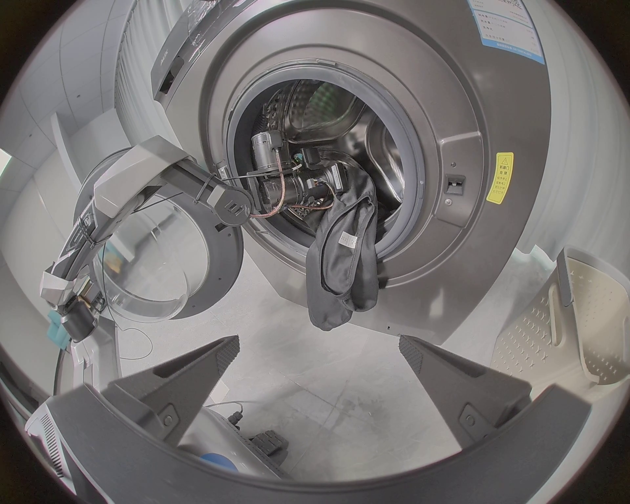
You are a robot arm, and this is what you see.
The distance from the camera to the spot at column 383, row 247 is 25.3 centimetres.
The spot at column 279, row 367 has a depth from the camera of 48.9 centimetres.
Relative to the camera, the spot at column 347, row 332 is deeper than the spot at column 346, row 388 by 12.8 centimetres.
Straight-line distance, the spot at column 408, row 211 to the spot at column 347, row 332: 45.5 centimetres.
